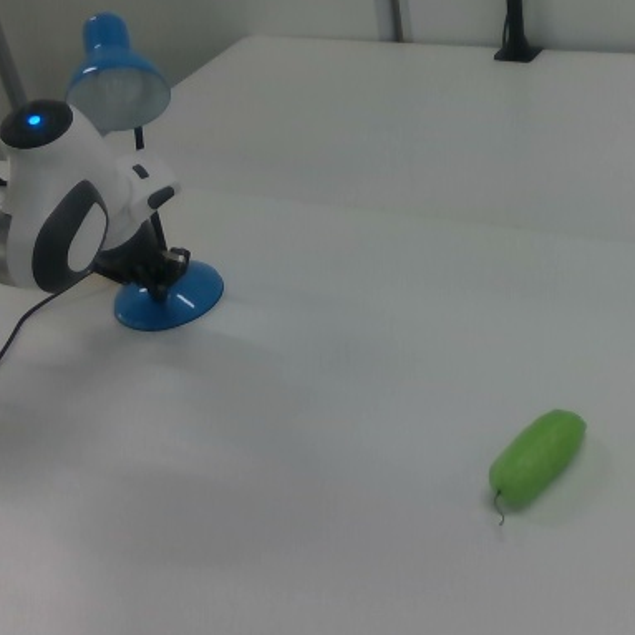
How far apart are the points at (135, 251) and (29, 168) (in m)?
0.20
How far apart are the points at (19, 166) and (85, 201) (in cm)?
6.7
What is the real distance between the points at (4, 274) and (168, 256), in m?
0.24
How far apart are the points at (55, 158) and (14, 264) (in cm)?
10.6
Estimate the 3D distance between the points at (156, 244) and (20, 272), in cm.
22.3
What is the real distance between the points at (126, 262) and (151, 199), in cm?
8.7
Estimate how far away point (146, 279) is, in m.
1.19
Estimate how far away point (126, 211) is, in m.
1.06
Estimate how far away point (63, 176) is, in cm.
95.4
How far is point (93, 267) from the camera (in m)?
1.19
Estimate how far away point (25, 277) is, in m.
0.94
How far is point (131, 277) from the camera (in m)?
1.19
